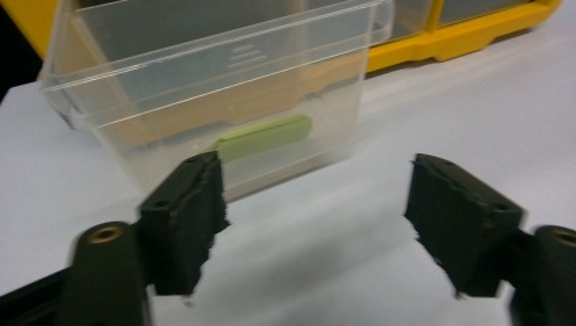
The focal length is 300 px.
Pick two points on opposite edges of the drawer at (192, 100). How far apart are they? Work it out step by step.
Physical span ≈ 12.0 cm
Endpoints: (48, 100), (357, 100)
Apparent span = 357 - 48 = 309 px
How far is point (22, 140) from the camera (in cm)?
22.8
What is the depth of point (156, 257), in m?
0.070
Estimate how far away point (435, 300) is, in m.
0.133
